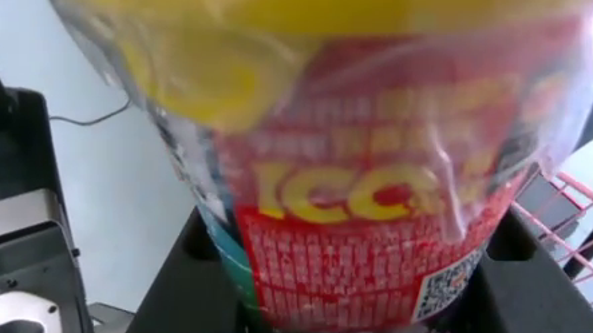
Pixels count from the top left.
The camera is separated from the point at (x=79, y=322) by 0.45m.
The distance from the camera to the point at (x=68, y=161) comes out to 1.20m.
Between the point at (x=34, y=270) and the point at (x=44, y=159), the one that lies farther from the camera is the point at (x=44, y=159).
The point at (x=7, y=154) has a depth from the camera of 0.55m.
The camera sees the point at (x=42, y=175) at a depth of 0.54m.
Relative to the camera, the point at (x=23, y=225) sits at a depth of 0.49m.
